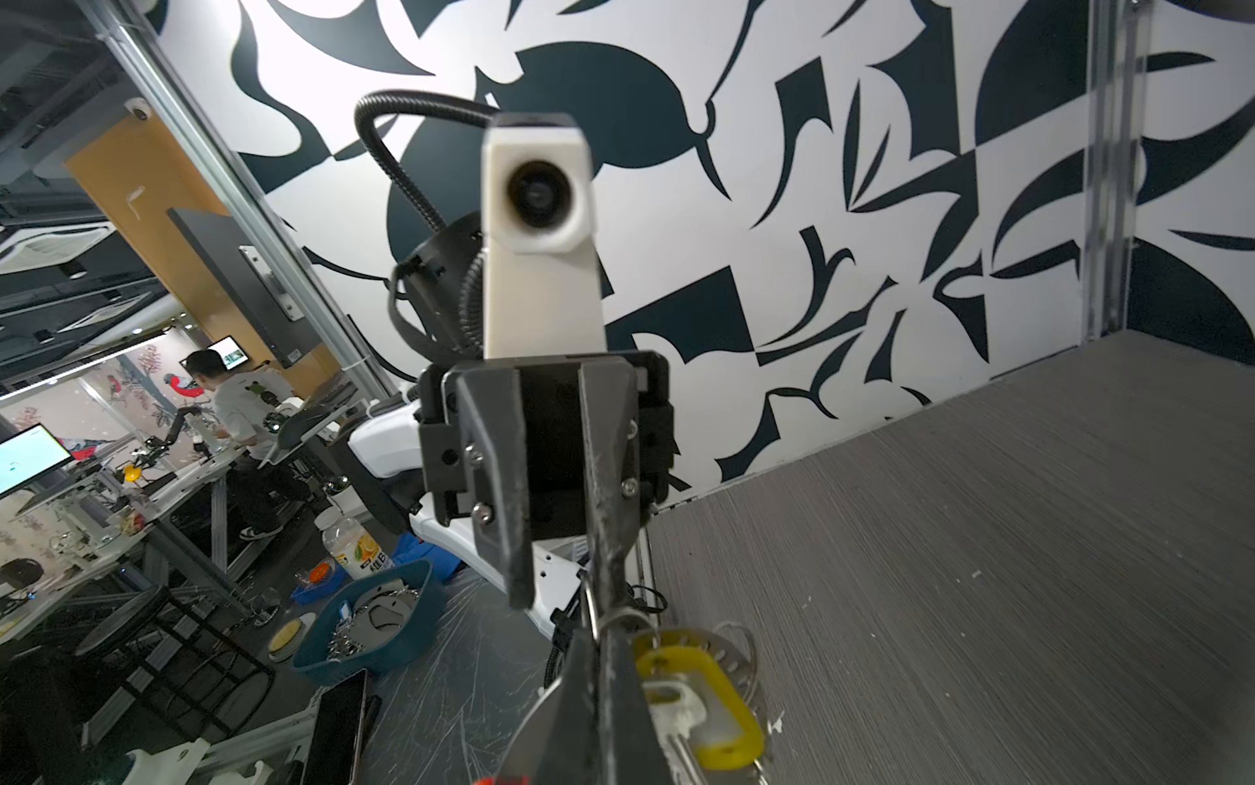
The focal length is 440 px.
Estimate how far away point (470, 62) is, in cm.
52.2
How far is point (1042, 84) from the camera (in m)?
0.54
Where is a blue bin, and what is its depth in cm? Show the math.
Pixel: (416, 636)
Endpoints: (296, 652), (445, 601)
Size in the image = sqrt((445 - 296)^2 + (652 - 601)^2) = 157 px
Actual size: about 25.9 cm
Distance from the camera = focal length * actual size / size in the image = 440 * 25.9 / 157 = 72.6 cm
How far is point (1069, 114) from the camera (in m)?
0.55
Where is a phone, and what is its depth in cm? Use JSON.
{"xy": [342, 723], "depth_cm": 61.2}
